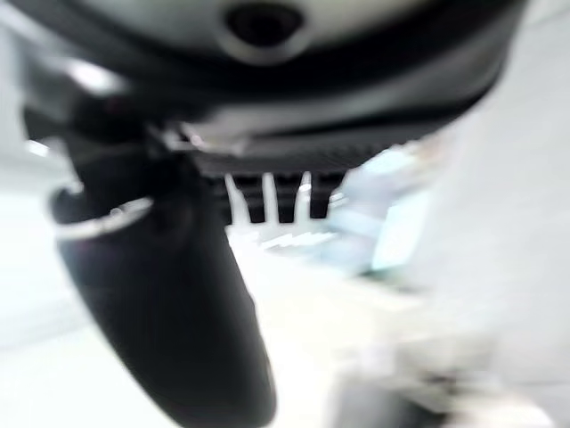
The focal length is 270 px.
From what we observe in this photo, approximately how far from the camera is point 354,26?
40 millimetres

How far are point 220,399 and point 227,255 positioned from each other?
36 mm

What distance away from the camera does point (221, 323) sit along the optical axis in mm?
65

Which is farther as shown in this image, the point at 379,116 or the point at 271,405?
the point at 271,405

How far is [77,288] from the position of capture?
0.176 feet

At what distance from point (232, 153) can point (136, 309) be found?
39 millimetres

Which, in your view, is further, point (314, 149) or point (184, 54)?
point (314, 149)

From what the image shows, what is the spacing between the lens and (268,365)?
0.079 m

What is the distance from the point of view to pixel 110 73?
0.043 m

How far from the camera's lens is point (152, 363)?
0.060 meters

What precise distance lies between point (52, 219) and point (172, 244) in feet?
0.074

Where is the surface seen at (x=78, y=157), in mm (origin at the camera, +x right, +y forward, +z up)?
(-39, 51, 12)

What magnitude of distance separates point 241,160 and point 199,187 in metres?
0.013

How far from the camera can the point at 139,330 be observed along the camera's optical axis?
2.26 inches

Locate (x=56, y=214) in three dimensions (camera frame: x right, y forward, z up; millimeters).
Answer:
(-45, 53, 2)

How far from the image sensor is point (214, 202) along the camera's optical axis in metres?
0.064

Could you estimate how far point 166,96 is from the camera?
4.6 centimetres

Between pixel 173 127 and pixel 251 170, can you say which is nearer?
pixel 173 127

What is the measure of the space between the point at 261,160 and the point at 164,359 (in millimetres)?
52

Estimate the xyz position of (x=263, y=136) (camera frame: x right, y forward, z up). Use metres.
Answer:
(-0.004, 0.057, 0.018)

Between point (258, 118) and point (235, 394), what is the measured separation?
6.7 cm
